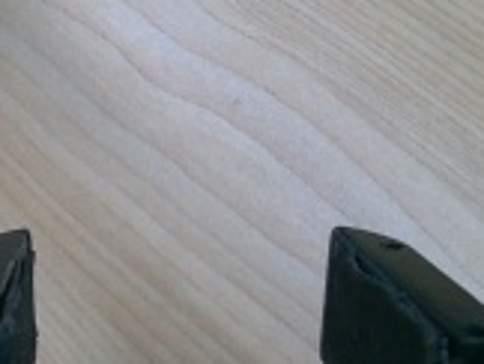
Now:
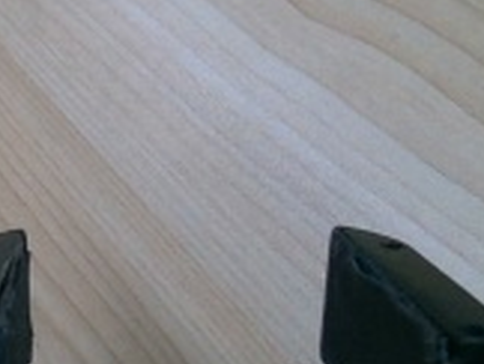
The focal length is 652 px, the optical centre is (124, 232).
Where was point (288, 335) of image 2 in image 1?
out of view
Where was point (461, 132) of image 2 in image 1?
[293, 198]
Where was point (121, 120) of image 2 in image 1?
out of view
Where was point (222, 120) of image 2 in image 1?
[64, 193]
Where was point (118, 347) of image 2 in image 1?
out of view
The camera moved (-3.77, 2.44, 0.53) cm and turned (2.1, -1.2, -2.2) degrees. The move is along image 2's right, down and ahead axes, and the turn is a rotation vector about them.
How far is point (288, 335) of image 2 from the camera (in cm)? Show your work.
Match in image 1: out of view, so can't triangulate
Depth by eye ≈ 15.0 cm
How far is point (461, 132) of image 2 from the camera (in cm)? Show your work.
Match in image 1: (293, 198)
Lens distortion: small
With the camera's turn undone = (293, 198) rotated by (-2.1, 1.2, 2.2) degrees = (308, 229)
Parallax in x = 308 - 461 = -153 px
Pixels from centre = 308 - 124 = 184 px
Depth = (focal length · move right - pixels from centre · move ahead) / parallax = (652 · (-3.77) - 184 · 0.53) / (-153) = (-2458.04 - 97.52) / (-153) = -2555.56 / (-153) = 16.7 cm
